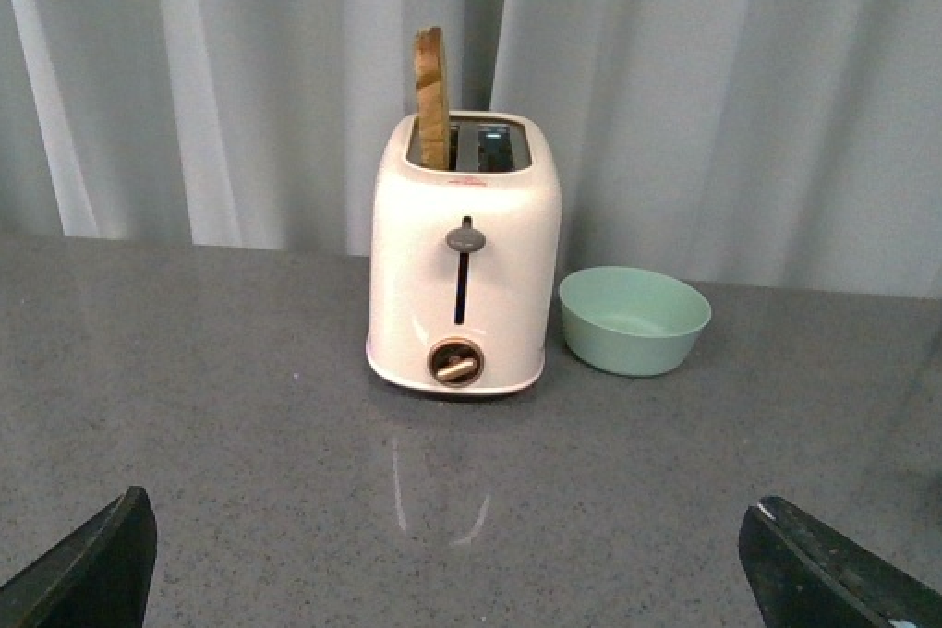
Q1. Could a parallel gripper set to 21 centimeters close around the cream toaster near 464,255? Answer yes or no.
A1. Yes.

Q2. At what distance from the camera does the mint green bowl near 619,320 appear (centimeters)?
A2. 66 centimeters.

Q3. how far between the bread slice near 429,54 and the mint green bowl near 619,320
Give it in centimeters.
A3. 30 centimeters.

